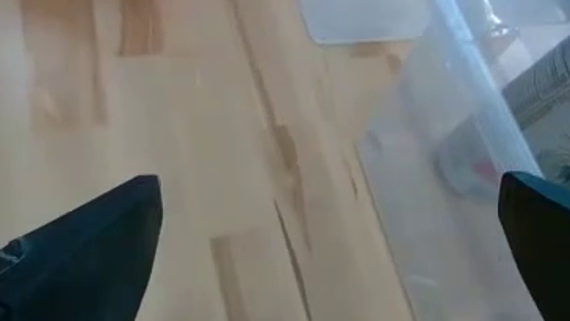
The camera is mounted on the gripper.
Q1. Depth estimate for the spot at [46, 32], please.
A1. 12.7 in.

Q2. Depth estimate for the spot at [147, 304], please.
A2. 10.9 in.

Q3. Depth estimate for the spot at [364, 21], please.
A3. 15.8 in.

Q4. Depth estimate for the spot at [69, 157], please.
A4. 11.6 in.

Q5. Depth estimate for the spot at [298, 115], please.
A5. 13.8 in.

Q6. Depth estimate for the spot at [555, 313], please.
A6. 3.6 in.

